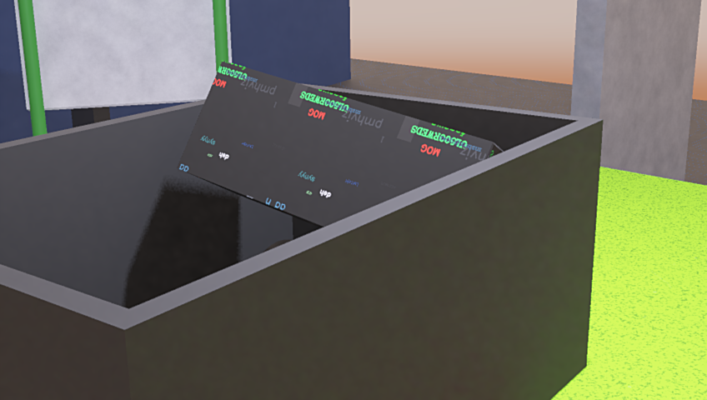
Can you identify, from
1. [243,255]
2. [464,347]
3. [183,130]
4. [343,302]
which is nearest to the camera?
[343,302]

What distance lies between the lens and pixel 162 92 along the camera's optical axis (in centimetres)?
194.1

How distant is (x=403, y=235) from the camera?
411 millimetres

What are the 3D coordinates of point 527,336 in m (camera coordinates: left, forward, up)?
(-0.101, 0.539, -0.079)

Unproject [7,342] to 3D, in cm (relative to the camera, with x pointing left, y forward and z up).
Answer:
(12.4, 33.2, -5.1)

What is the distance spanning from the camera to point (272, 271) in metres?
0.34

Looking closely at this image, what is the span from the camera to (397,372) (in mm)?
426

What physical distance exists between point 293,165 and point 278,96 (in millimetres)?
47

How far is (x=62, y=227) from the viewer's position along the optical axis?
0.56 m

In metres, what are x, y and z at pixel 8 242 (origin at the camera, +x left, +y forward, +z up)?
(0.199, 0.537, -0.024)

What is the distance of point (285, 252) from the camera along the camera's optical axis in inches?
13.93

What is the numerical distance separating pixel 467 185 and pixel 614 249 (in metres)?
0.44

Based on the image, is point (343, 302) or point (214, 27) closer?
point (343, 302)

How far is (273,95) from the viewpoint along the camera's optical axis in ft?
1.86

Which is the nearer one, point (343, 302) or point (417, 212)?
point (343, 302)

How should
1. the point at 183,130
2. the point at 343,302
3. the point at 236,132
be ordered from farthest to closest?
the point at 183,130 → the point at 236,132 → the point at 343,302

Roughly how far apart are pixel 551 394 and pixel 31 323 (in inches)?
14.31

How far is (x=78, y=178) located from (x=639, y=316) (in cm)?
42.2

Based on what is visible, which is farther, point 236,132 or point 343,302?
point 236,132

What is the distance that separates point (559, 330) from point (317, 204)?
0.17 meters

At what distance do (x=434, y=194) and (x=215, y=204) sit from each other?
0.915 ft

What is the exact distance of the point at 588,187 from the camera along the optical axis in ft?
1.89

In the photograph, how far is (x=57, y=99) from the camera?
189.0 cm
